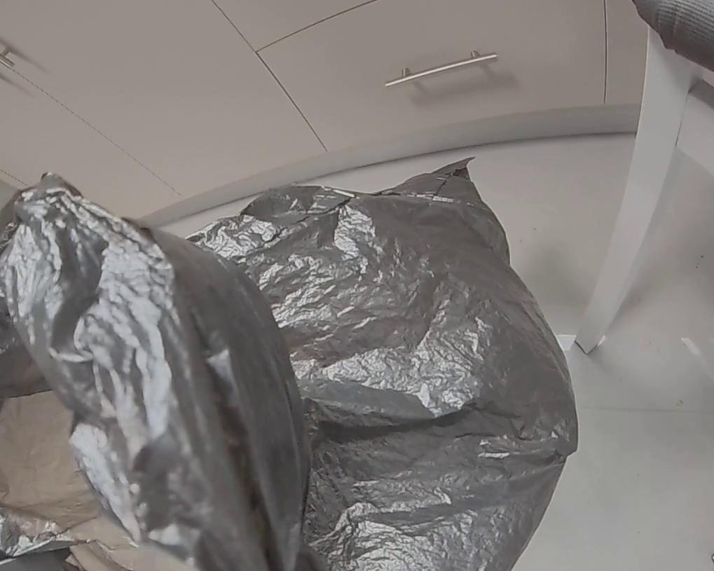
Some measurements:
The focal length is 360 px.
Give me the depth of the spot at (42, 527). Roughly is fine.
10 cm.
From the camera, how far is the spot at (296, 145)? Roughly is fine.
65 cm.
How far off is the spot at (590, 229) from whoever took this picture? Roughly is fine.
54 cm.
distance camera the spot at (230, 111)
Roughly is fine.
58 cm.
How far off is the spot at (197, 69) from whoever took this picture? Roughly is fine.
49 cm.
